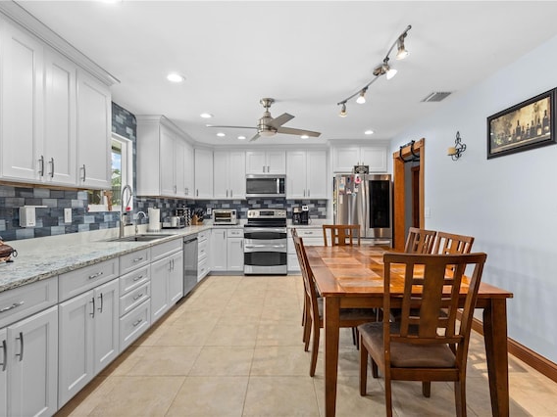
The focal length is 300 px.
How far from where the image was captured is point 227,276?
496 centimetres

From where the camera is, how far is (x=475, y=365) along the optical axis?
2.20 meters

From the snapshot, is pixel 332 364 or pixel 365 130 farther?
pixel 365 130

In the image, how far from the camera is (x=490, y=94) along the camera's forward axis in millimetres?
2665

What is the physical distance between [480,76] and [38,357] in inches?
148

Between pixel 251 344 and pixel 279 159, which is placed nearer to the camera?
pixel 251 344

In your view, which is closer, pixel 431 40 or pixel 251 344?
pixel 431 40

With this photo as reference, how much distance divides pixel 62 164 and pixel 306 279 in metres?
1.90

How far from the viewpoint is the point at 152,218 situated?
385 cm

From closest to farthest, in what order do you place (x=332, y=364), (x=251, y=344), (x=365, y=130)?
(x=332, y=364)
(x=251, y=344)
(x=365, y=130)

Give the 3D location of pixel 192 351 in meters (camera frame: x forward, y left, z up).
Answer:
(2.41, 0.70, -1.17)

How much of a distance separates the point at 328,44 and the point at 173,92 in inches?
65.4

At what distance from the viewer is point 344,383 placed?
1.98m

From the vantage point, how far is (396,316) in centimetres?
216

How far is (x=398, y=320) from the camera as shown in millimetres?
2086

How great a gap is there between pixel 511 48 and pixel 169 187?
3.86 metres

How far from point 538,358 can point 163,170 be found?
415 cm

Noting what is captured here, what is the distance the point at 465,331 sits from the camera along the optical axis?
4.51 feet

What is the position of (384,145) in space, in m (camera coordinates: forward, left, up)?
(5.14, -1.85, 1.10)

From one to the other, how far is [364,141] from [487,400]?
4076 millimetres

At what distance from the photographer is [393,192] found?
4.87 m

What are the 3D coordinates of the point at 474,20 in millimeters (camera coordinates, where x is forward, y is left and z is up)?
(1844, -1221, 1179)

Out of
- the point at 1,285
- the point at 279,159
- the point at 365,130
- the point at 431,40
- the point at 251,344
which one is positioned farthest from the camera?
the point at 279,159
